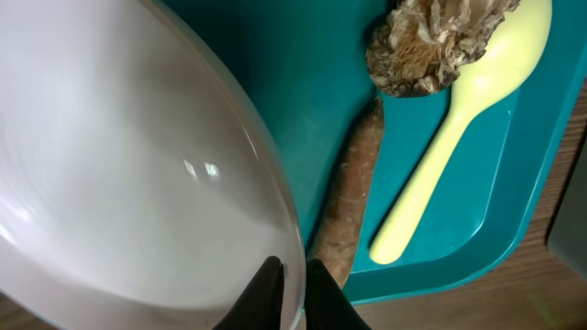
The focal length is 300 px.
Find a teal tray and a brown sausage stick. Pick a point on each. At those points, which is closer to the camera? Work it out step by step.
Teal tray: at (288, 42), depth ≈ 12.1 cm
Brown sausage stick: at (337, 236), depth ≈ 15.4 cm
Compare the depths: 12.1 < 15.4
Closer to the camera: teal tray
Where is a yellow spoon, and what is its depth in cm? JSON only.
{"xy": [492, 77], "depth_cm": 12.3}
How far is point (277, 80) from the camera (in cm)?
12.9
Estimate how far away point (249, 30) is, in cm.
11.7
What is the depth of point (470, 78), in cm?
12.4
